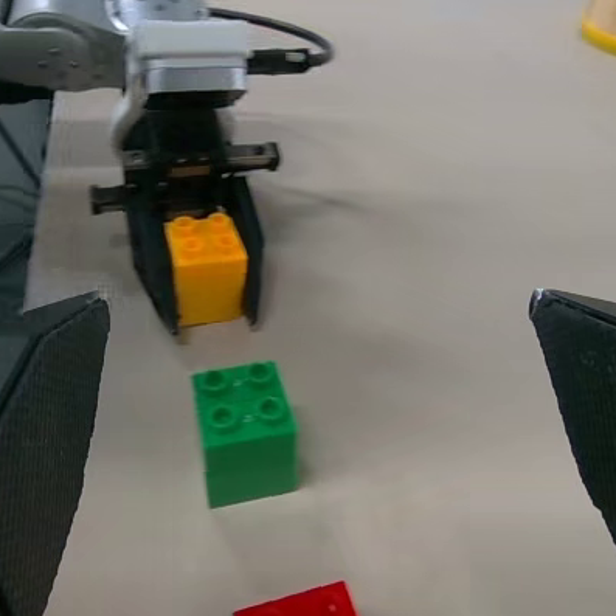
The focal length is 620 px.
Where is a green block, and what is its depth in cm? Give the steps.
Location: (242, 404)
Edge pixels: (239, 367), (253, 468)
Size in the image = √((253 - 239)² + (468 - 367)²) = 102 px
Real size ≈ 3.3 cm
Distance = focal length · real size / size in the image = 620 · 3.3 / 102 = 20.1 cm
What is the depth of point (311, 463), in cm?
22.7
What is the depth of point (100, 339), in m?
0.09
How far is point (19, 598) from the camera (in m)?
0.07
